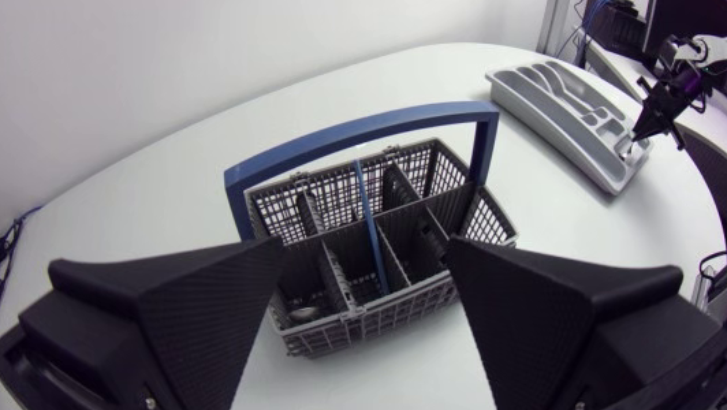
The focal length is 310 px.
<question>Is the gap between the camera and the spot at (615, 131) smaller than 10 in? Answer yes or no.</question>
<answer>No.</answer>
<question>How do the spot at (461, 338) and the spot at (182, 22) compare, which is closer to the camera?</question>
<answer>The nearer one is the spot at (461, 338).</answer>
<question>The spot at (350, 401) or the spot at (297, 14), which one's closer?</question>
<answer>The spot at (350, 401).</answer>
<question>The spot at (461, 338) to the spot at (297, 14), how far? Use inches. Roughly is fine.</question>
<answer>Best guess: 25 in.</answer>
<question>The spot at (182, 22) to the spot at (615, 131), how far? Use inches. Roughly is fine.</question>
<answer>My estimate is 36 in.</answer>
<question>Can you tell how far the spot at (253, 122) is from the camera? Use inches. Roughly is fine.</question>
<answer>Roughly 22 in from the viewpoint.</answer>
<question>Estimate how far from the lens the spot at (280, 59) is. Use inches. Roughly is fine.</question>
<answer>24 in, roughly.</answer>
